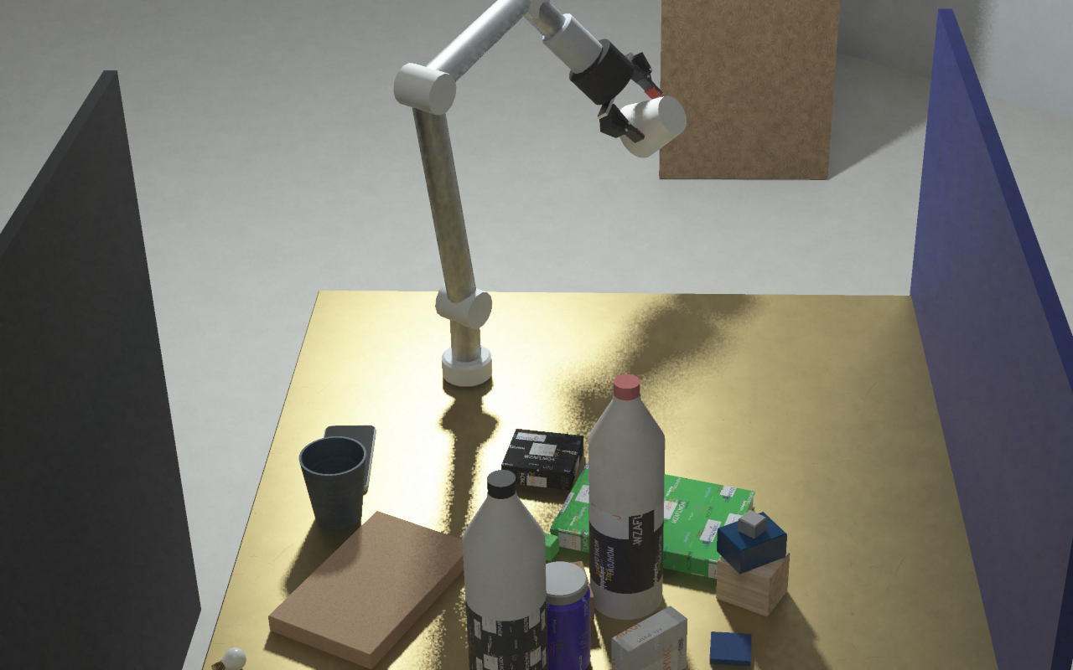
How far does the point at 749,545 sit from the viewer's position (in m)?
2.13

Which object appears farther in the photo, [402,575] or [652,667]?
[402,575]

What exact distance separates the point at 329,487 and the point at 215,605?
1.05 meters

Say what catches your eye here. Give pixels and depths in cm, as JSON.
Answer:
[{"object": "box", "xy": [544, 458], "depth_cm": 240.4}, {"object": "cup", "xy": [334, 481], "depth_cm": 227.0}]

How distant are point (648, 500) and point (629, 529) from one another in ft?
0.14

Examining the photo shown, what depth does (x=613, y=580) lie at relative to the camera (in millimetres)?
2142

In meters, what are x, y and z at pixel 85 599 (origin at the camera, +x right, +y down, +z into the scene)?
(-0.632, 0.370, 2.549)

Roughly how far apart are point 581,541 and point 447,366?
1.400 ft

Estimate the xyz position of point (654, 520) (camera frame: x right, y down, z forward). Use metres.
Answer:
(0.136, 0.215, 2.106)

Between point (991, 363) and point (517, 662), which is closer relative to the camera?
point (517, 662)

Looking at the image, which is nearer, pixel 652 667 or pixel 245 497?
pixel 652 667

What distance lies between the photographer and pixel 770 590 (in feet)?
7.05

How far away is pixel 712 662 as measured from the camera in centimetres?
209.9

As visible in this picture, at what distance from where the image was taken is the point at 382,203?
4.52m

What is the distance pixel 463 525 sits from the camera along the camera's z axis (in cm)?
233.1

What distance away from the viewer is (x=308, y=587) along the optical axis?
2.20 metres

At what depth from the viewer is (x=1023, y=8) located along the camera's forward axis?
15.742 feet

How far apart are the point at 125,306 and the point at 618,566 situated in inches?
38.81
